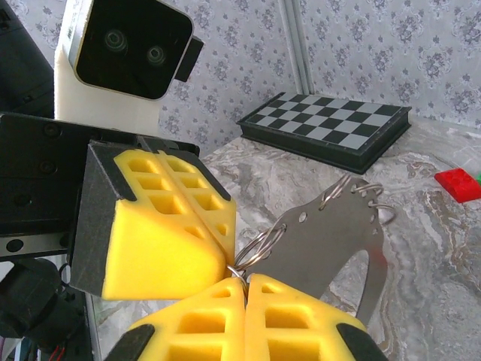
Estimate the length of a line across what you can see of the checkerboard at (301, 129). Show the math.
Physical size ≈ 36.3 cm
Edges: (240, 121), (393, 141)
Apparent size = √((393 - 240)² + (141 - 121)²) = 154 px
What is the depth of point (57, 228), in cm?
13.4
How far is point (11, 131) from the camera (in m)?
0.11
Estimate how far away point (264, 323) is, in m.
0.07
